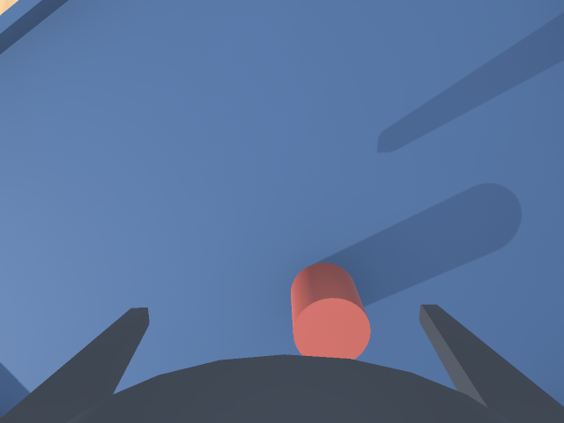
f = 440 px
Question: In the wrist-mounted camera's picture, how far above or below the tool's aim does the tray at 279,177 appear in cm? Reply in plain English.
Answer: Shift 3.5 cm up to line up.

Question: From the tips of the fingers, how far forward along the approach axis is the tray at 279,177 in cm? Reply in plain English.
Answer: That'd be 4.5 cm.

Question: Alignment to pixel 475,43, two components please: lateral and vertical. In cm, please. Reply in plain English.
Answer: Shift 7.0 cm right and 8.4 cm up.

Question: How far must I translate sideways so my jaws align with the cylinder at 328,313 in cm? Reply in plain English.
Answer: It's 1.6 cm right.

